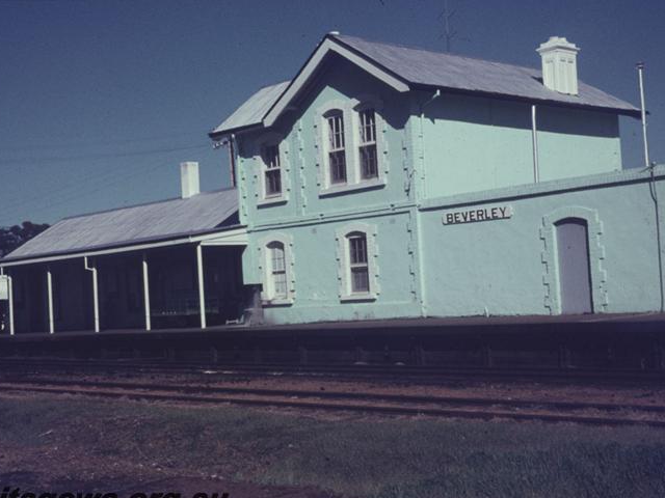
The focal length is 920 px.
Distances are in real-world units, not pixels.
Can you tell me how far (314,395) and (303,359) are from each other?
6092mm

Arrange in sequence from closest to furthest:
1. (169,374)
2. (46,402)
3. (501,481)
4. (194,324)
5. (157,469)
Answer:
(501,481) < (157,469) < (46,402) < (169,374) < (194,324)

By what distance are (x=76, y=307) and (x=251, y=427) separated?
82.4 ft

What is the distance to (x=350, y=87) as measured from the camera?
22.4 metres

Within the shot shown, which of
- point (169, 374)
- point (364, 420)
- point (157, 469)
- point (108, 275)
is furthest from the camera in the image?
point (108, 275)

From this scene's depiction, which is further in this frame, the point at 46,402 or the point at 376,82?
the point at 376,82

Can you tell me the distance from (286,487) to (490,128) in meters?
16.3

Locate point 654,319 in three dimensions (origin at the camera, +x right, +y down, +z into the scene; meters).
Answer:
(4.96, 1.08, 14.41)

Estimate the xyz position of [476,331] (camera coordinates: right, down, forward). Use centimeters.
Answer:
(252, 145, 1625)

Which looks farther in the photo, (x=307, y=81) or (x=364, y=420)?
(x=307, y=81)

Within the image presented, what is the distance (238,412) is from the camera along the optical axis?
487 inches

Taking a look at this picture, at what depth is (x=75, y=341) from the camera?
1049 inches

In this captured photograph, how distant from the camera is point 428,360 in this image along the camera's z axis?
1742 cm

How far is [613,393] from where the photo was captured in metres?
12.4

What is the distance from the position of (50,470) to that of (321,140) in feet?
49.3

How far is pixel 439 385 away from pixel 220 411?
390 centimetres

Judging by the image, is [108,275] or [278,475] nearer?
[278,475]

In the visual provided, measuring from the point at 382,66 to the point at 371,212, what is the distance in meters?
3.47

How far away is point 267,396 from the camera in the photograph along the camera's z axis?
14466mm

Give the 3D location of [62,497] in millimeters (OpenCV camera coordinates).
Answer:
(-2271, 2096, 7697)

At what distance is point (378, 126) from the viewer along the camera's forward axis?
71.4 feet

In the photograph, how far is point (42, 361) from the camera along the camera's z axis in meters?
26.0

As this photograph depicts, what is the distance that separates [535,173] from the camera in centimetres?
2340
